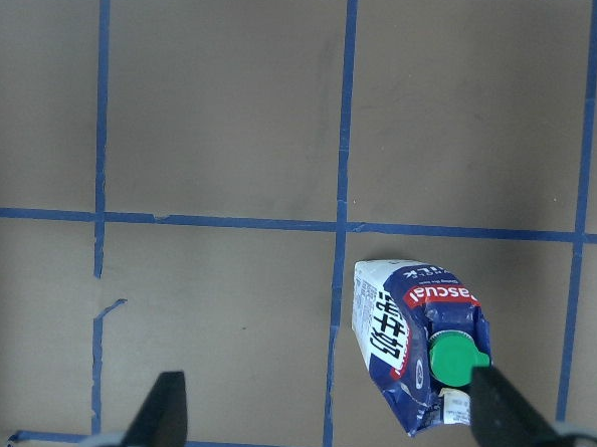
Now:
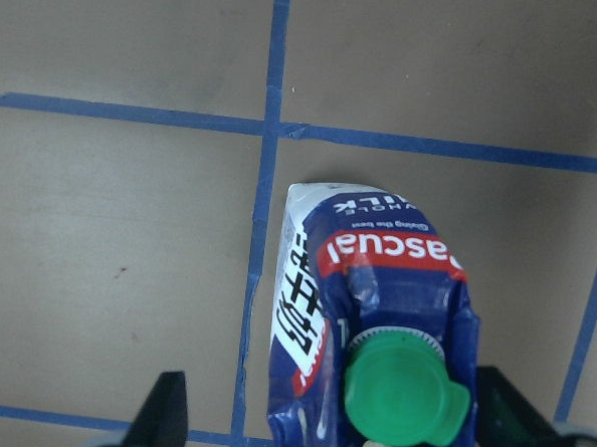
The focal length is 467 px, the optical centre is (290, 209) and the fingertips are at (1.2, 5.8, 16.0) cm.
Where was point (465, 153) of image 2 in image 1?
[469, 234]
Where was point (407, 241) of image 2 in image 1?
[449, 289]
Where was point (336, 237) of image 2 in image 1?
[413, 289]
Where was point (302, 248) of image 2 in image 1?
[384, 300]
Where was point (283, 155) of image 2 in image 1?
[350, 243]
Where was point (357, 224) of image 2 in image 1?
[422, 282]
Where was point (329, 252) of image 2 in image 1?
[411, 297]
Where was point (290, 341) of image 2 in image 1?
[384, 353]
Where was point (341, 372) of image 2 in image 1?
[427, 351]
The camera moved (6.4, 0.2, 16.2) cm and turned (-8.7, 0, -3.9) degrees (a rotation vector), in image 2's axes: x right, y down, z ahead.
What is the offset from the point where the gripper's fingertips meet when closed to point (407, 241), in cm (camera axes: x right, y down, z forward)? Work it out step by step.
Match in image 1: (449, 289)
Lens distortion: small
Without the rotation = (449, 289) rotated by (8.7, 0, 3.9) degrees = (443, 228)
Shift in x = 443 - 407 = 36 px
Pixels from centre = 443 - 290 = 153 px
Depth = (focal length * move right - pixels from centre * move ahead) / shift = (467 * 6.4 - 153 * 16.2) / 36 = (2988.8 - 2478.6) / 36 = 510.2 / 36 = 14.2 cm
Right of the camera = (x - centre x) * depth / focal length = (407 - 290) * 14.2 / 467 = 3.6 cm
Down from the camera = (y - centre y) * depth / focal length = (241 - 209) * 14.2 / 467 = 1.0 cm
Offset = (right, down, depth) - fingertips = (3.6, 1.0, 14.2) - (1.2, 5.8, 16.0) = (2.4, -4.8, -1.8) cm
Between the fingers? no
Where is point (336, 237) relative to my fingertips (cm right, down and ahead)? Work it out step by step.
Match in image 1: (413, 289)
Lens distortion: small
Without the rotation = (413, 289) rotated by (8.7, 0, 3.9) degrees = (408, 225)
Shift in x = 408 - 336 = 72 px
Pixels from centre = 408 - 290 = 118 px
Depth = (focal length * move right - pixels from centre * move ahead) / shift = (467 * 6.4 - 118 * 16.2) / 72 = (2988.8 - 1911.6) / 72 = 1077.2 / 72 = 15.0 cm
Right of the camera = (x - centre x) * depth / focal length = (336 - 290) * 15.0 / 467 = 1.5 cm
Down from the camera = (y - centre y) * depth / focal length = (237 - 209) * 15.0 / 467 = 0.9 cm
Offset = (right, down, depth) - fingertips = (1.5, 0.9, 15.0) - (1.2, 5.8, 16.0) = (0.3, -4.9, -1.0) cm
Between the fingers? no
